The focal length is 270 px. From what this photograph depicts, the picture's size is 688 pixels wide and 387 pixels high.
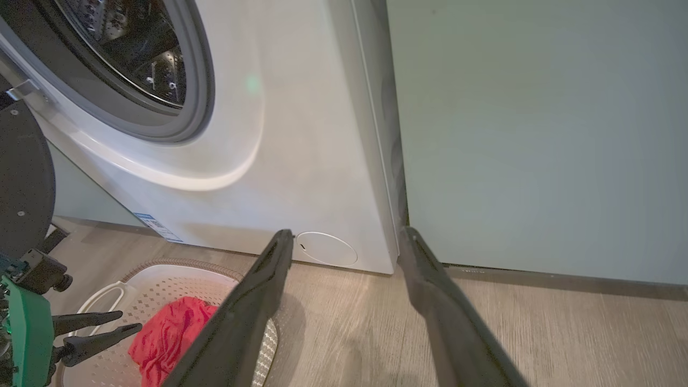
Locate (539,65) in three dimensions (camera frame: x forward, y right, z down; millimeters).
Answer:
(180, 139, -90)

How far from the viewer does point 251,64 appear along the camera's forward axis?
0.816 feet

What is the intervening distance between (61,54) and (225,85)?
30.6cm

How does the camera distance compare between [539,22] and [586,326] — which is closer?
[539,22]

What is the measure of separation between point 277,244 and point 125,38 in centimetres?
62.9

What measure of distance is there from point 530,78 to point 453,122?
0.063 meters

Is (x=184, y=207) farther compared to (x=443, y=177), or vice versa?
(x=184, y=207)

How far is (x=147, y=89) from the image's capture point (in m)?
0.442

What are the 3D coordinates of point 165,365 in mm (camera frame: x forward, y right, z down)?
(439, -308, 299)

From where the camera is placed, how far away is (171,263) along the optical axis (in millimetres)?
463

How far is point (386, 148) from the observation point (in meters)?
0.289

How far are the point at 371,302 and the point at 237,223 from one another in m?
0.286

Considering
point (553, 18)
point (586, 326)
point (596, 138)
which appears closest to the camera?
point (553, 18)

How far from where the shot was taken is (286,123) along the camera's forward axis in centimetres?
27.5

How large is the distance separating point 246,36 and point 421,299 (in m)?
0.251

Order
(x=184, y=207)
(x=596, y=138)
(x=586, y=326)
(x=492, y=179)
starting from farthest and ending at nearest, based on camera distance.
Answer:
(x=184, y=207)
(x=586, y=326)
(x=492, y=179)
(x=596, y=138)

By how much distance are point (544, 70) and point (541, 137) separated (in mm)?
60

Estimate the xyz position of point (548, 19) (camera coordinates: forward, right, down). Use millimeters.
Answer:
(160, 131, -111)

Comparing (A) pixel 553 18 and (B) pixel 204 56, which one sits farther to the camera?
(B) pixel 204 56

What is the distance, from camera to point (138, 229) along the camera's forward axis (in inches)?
33.04

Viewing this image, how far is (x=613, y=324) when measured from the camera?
0.365 metres

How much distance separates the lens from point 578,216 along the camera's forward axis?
0.269m

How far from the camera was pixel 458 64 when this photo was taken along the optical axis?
19.4cm
